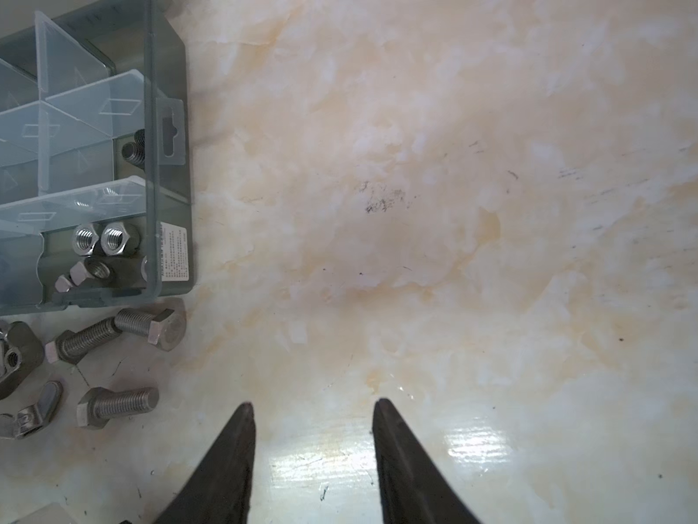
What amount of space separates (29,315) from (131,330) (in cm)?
12.0

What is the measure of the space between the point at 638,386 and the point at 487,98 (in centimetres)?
17.7

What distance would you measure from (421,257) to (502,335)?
63mm

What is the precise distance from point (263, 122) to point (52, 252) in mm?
211

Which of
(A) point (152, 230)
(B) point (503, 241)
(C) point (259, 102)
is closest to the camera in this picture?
(A) point (152, 230)

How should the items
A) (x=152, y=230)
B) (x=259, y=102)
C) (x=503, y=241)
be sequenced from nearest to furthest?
(x=152, y=230)
(x=503, y=241)
(x=259, y=102)

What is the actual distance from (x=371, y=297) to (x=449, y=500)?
136mm

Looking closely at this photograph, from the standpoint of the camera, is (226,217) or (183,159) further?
(226,217)

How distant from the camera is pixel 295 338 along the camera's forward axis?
200 millimetres

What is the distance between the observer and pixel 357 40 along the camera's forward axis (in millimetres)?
215

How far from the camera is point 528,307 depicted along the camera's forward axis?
0.616 ft

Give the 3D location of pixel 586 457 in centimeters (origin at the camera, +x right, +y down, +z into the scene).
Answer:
(12.8, 9.9, 17.8)

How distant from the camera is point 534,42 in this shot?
0.202 metres

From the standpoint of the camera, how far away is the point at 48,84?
0.175m

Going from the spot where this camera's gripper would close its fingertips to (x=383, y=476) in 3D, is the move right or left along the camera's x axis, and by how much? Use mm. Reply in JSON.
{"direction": "right", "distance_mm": 20}

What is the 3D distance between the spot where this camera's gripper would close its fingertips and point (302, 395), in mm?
108

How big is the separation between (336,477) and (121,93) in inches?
10.77

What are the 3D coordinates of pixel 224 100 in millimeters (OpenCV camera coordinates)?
(-99, -119, 221)

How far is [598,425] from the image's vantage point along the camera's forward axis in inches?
7.05

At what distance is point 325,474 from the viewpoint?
190mm

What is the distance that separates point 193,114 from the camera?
0.729ft

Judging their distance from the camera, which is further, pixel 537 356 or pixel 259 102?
pixel 259 102

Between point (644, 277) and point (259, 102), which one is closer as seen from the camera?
point (644, 277)

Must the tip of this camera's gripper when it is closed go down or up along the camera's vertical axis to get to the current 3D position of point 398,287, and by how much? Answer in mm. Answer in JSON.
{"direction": "up", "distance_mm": 34}

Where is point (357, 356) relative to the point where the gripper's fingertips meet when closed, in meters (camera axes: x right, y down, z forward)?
(0.014, 0.008, 0.099)

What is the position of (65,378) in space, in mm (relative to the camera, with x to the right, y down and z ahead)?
(-233, 89, 217)

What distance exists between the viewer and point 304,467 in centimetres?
19.2
